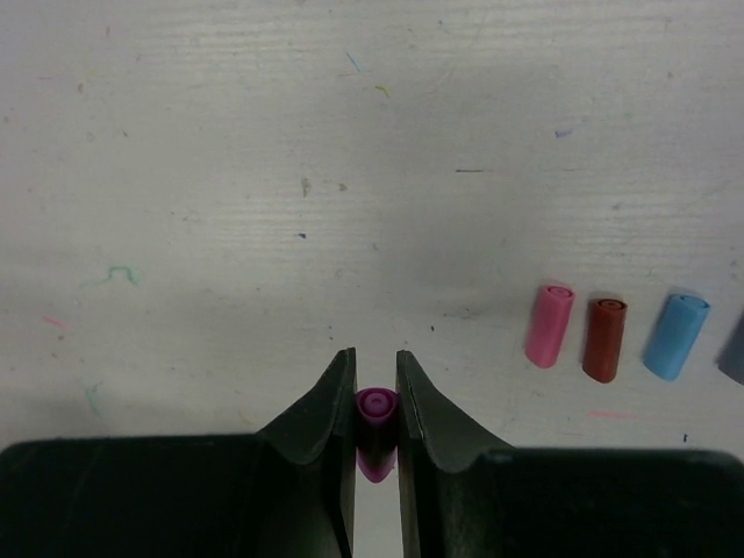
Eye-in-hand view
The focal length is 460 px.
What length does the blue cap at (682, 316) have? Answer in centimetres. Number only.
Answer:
3.1
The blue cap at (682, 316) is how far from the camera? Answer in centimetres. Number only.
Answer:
15.9
